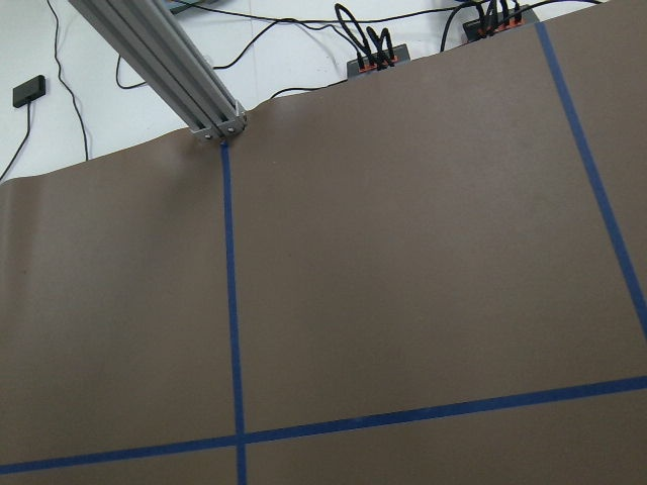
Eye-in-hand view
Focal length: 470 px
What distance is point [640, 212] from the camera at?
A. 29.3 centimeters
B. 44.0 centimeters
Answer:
B. 44.0 centimeters
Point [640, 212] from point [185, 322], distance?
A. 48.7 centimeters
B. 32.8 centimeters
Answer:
A. 48.7 centimeters
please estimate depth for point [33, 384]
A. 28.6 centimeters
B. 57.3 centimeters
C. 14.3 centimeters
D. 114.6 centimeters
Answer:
B. 57.3 centimeters
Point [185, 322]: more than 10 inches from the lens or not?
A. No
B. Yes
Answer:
B. Yes
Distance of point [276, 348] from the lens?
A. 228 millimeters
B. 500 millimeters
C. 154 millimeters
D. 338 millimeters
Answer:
B. 500 millimeters
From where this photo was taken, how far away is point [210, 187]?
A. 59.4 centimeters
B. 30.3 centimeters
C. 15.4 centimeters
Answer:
A. 59.4 centimeters
